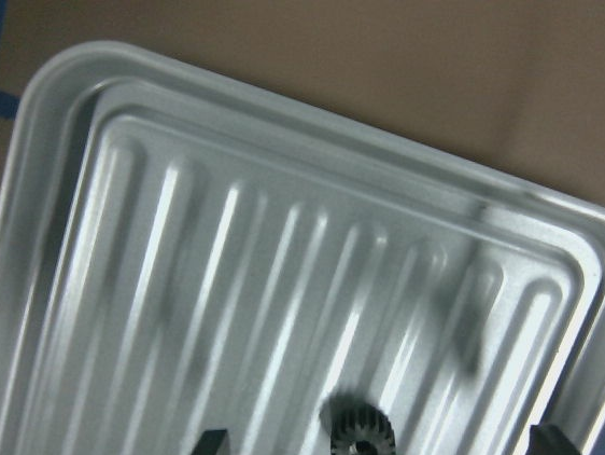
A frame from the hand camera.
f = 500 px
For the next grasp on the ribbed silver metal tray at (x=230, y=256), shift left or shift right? Left
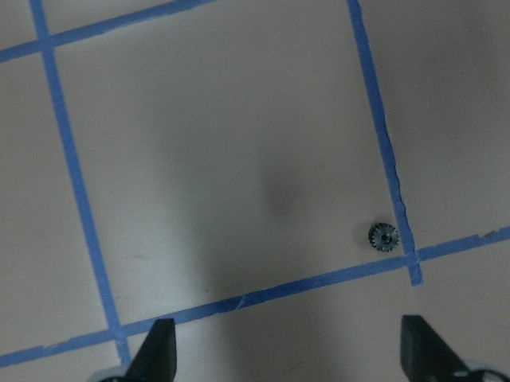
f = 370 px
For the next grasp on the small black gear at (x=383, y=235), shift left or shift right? Right
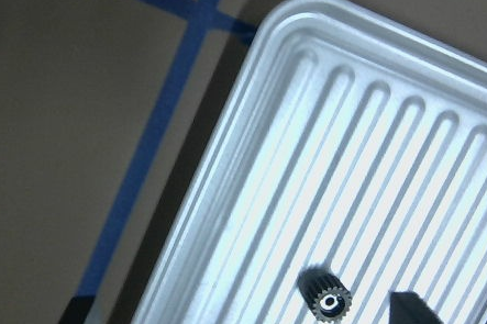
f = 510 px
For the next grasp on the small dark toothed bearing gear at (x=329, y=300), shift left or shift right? Right
